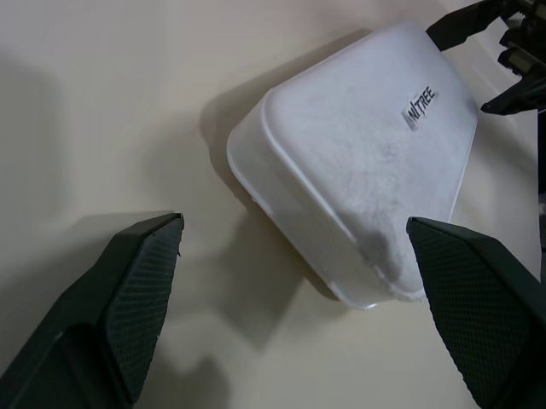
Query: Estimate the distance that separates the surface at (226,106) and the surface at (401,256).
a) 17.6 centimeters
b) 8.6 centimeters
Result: b) 8.6 centimeters
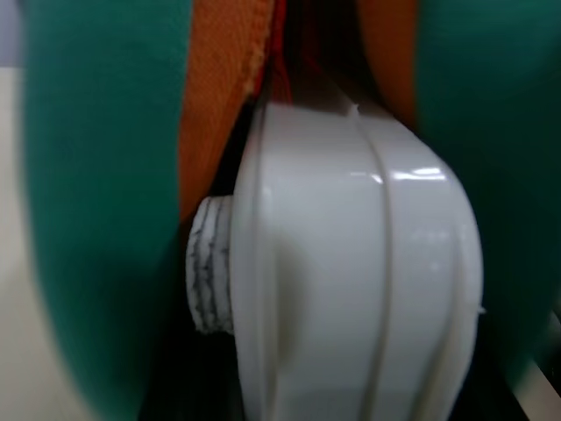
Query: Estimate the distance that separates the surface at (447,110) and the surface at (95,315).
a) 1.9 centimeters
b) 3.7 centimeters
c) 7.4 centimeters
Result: c) 7.4 centimeters
